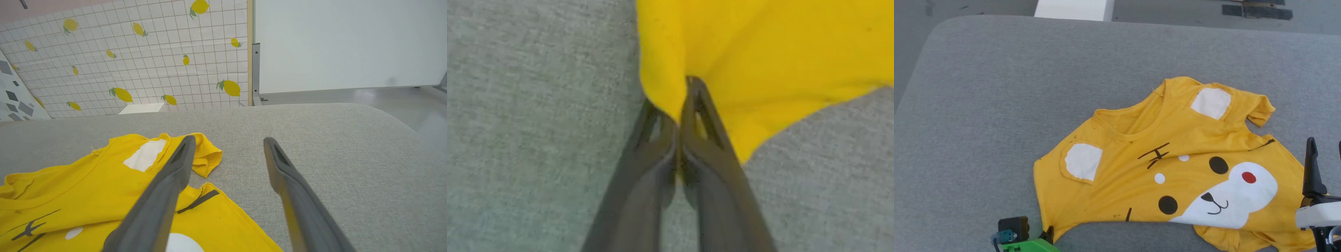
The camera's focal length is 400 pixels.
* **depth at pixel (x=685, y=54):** 4.2 inches
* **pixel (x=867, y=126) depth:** 4.5 inches
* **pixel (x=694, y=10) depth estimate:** 4.1 inches
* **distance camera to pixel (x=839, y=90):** 4.4 inches
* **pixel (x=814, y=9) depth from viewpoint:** 4.2 inches
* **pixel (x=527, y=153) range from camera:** 4.4 inches
